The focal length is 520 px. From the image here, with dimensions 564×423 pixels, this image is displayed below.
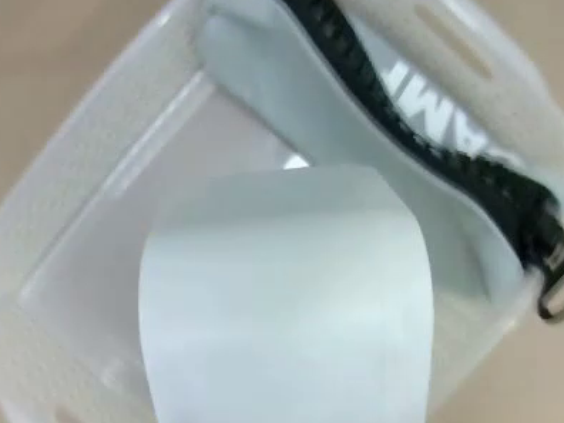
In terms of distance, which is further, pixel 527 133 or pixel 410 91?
pixel 410 91

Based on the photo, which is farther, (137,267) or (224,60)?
(137,267)

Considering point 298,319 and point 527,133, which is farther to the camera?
point 527,133

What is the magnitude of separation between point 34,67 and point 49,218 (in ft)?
0.344

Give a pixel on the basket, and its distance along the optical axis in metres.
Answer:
(32, 265), 0.284 metres

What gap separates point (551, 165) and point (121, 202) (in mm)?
240

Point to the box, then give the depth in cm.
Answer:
[288, 343], 7.5 cm

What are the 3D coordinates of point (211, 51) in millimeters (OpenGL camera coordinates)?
(-34, 78, -243)

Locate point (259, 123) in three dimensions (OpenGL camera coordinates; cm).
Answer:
(-1.2, 5.1, -29.6)

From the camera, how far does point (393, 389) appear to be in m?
0.078

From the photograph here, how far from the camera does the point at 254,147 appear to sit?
0.296 meters

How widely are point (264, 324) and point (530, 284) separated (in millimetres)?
188

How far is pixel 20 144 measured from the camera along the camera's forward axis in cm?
29.3

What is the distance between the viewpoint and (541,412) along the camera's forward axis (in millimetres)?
303

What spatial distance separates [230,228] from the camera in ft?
0.276

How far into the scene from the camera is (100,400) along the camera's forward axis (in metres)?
0.275

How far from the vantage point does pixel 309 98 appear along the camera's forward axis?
0.725ft

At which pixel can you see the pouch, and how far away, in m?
(366, 144), 0.206 m

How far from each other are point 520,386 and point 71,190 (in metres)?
0.301

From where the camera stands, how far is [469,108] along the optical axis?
26.6 centimetres
